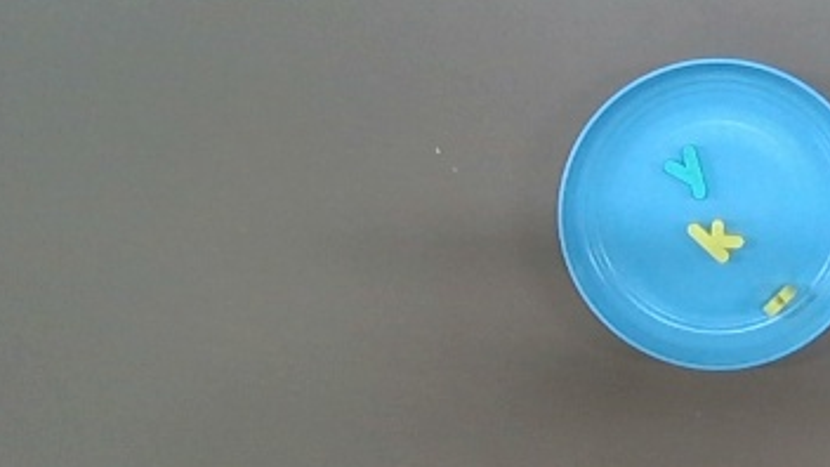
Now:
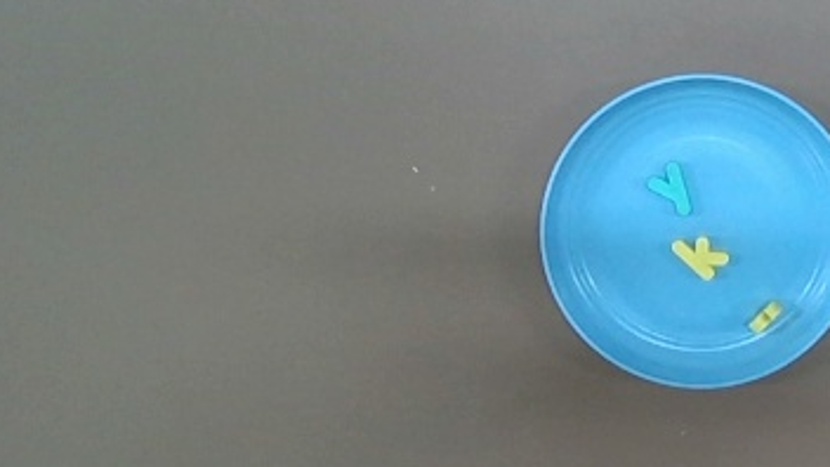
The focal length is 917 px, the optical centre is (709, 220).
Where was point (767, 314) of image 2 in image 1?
[781, 298]
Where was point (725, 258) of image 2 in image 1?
[739, 241]
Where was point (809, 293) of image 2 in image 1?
[824, 277]
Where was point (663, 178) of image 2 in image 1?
[680, 161]
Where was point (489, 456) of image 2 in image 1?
[507, 433]
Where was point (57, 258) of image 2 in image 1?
[97, 233]
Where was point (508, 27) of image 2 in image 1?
[528, 11]
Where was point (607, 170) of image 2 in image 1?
[624, 153]
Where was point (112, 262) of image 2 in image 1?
[147, 238]
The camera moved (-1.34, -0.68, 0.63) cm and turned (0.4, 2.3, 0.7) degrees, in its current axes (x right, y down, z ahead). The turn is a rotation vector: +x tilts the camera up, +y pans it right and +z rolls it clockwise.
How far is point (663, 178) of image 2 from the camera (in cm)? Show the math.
Same point in image 1: (680, 161)
Lens distortion: small
With the camera's turn undone = (680, 161) rotated by (-0.4, -2.3, -0.7) degrees = (642, 168)
Disparity in x = 642 - 663 = -21 px
Pixels from centre = 642 - 709 = -67 px
Depth = (focal length · move right - pixels from centre · move ahead) / disparity = (917 · (-1.34) - (-67) · 0.63) / (-21) = (-1228.78 - (-42.21)) / (-21) = -1186.57 / (-21) = 56.5 cm
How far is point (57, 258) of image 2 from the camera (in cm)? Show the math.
Same point in image 1: (97, 233)
Lens distortion: too large to triangulate
Depth by eye ≈ 57.2 cm
